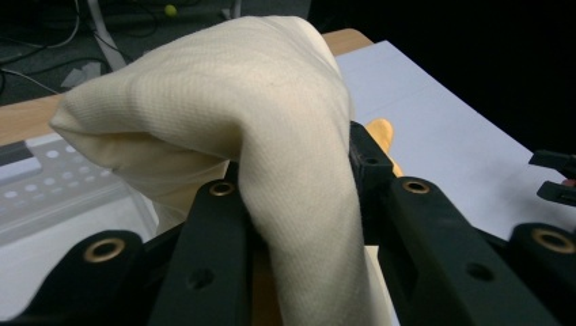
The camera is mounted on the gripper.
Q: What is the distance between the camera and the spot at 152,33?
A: around 60.1 inches
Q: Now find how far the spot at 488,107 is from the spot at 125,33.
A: around 63.3 inches
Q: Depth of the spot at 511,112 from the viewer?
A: around 27.2 inches
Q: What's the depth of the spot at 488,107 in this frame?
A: around 29.0 inches
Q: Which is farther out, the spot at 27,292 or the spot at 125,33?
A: the spot at 125,33
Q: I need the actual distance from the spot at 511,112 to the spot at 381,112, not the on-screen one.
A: around 16.2 inches
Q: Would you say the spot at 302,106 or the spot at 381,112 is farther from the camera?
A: the spot at 381,112
